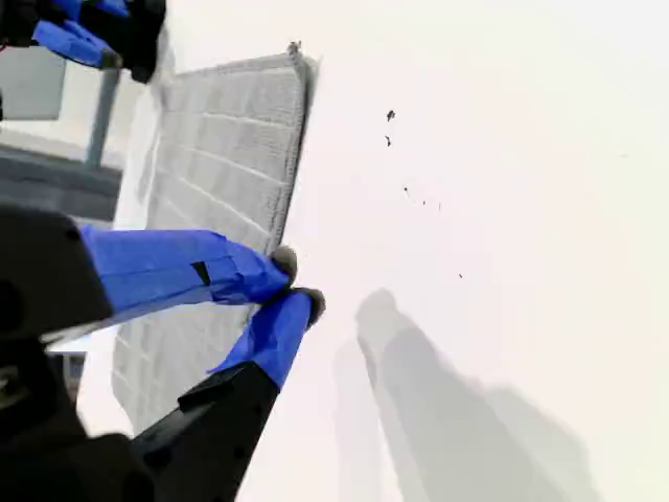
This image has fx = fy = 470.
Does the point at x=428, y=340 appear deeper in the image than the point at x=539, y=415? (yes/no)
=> yes
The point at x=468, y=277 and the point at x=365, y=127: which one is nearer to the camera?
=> the point at x=468, y=277
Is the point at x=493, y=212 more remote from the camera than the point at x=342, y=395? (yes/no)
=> no
